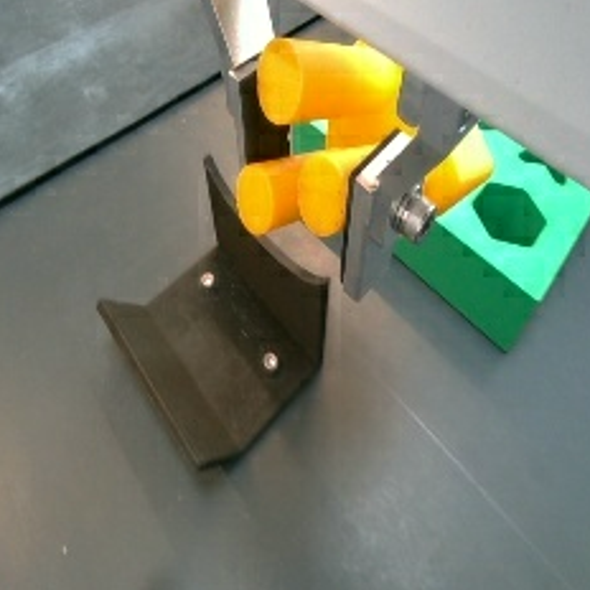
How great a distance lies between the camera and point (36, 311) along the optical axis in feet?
1.024

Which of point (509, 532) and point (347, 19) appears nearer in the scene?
point (347, 19)

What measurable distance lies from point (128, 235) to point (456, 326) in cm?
28.2

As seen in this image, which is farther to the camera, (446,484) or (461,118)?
(446,484)

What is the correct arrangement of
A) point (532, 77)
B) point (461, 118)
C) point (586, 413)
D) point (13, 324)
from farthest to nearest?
point (13, 324) > point (586, 413) > point (461, 118) > point (532, 77)

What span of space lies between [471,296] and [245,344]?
17.0cm

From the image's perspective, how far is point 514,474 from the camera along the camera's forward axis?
25.4cm

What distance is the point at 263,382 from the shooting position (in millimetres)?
276

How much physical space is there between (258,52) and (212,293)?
0.625 feet

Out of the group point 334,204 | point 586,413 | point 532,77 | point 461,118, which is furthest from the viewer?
point 586,413

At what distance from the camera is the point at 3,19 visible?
36.5 cm

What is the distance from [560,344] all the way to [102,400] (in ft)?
1.111

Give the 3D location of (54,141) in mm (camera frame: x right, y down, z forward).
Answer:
(-233, -112, 380)

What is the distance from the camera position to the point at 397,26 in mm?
75

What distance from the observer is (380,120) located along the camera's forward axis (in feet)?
0.491

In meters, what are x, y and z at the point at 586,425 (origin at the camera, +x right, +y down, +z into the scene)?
(0.199, 0.067, 0.269)

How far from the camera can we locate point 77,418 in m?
0.271

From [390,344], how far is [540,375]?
108 mm

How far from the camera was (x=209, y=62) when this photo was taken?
45.3 cm

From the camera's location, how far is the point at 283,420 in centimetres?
27.1

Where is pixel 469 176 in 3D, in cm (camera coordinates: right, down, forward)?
(7.2, -3.6, 16.3)

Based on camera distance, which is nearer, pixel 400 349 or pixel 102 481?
pixel 102 481

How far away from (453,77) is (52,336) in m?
0.320
